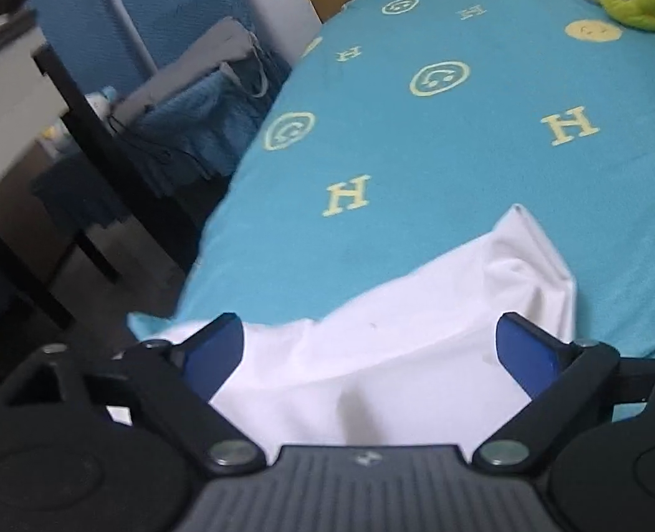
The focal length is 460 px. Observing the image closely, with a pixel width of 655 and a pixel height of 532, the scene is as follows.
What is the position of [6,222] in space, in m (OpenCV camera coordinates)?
(-1.076, -0.107, 1.273)

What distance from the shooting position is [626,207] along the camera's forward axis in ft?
0.841

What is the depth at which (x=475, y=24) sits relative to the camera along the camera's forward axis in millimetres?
558

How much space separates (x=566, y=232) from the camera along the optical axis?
26.9cm

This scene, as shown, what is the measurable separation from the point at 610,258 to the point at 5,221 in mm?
1611

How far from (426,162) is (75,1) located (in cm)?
137.3

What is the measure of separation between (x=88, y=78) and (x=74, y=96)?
0.735 m

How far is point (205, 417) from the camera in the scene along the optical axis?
2.79 inches

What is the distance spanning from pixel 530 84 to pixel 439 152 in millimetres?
128

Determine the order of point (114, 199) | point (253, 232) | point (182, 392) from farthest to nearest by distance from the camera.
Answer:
point (114, 199) → point (253, 232) → point (182, 392)

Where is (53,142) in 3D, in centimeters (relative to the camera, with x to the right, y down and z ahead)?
(-84.0, -34.3, 119.6)

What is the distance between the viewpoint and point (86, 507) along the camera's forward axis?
4.6 cm

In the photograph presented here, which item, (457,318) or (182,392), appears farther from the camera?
(457,318)

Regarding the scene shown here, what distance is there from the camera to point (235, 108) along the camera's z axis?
3.153 feet

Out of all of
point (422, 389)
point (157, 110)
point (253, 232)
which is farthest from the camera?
point (157, 110)

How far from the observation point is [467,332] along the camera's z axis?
0.207 metres

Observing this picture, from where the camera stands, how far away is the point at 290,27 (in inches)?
46.71

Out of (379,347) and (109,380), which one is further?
(379,347)

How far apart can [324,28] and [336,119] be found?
48.6 cm

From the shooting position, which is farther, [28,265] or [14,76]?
[28,265]

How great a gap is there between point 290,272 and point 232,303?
58mm

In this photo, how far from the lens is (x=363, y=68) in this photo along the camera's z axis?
0.610m

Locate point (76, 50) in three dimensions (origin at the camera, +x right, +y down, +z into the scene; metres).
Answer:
(-0.834, -0.659, 1.224)
